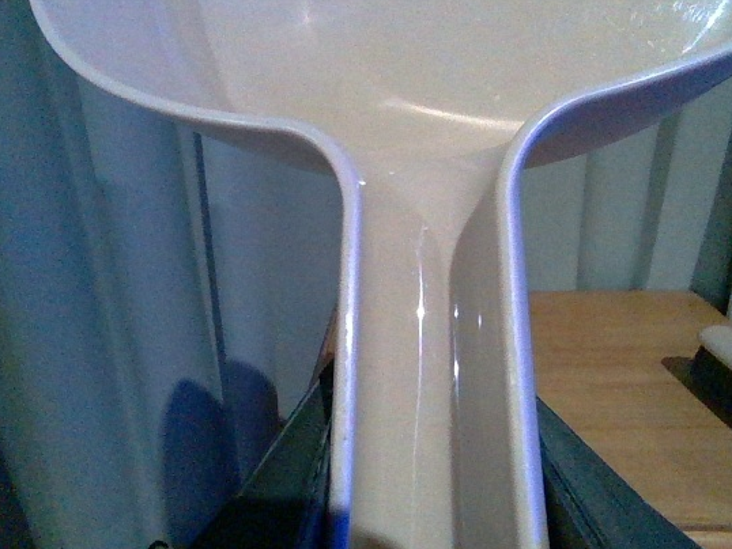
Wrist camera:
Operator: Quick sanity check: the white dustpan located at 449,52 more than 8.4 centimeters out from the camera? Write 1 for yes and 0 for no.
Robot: 1
